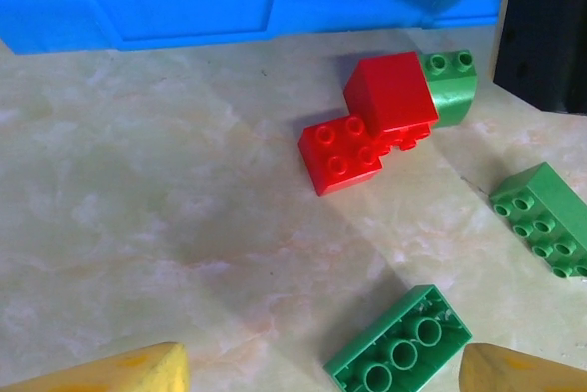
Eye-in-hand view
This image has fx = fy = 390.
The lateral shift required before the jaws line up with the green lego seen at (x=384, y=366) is 27 mm to the right.
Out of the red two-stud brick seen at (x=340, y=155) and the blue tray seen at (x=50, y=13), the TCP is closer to the red two-stud brick.
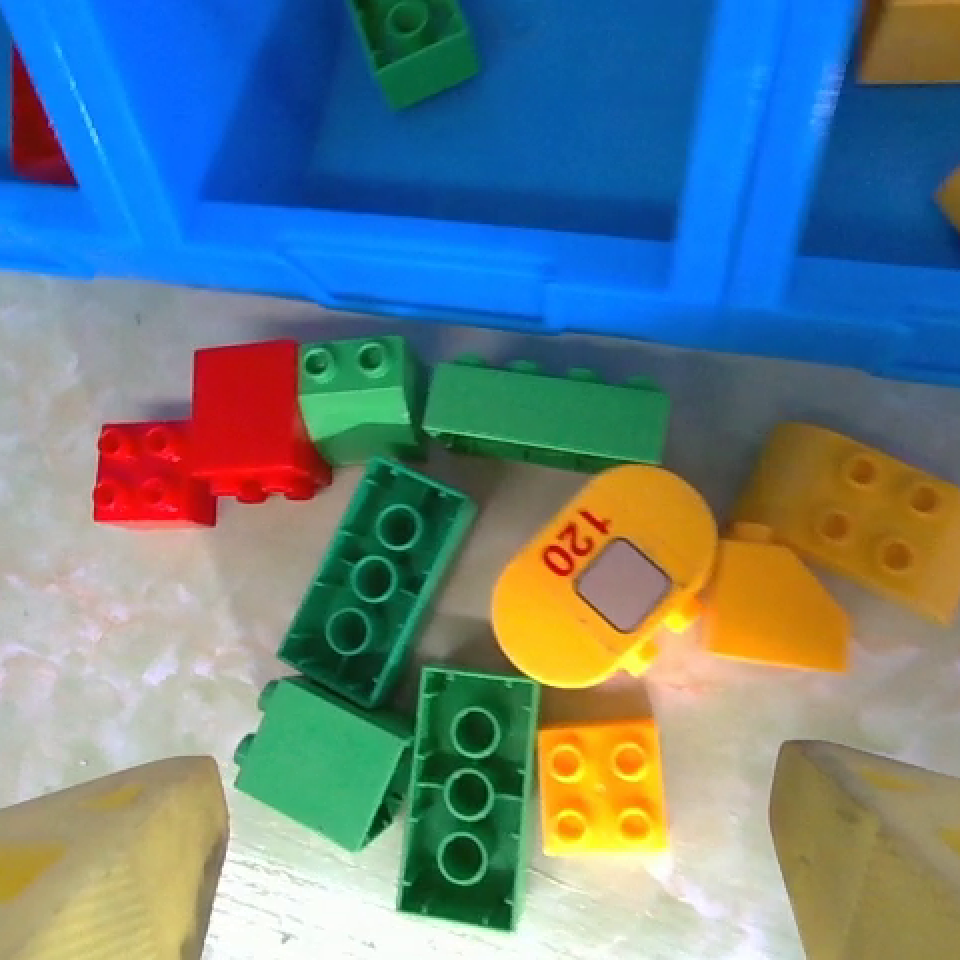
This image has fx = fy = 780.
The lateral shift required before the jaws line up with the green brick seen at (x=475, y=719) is 4 mm to the left.
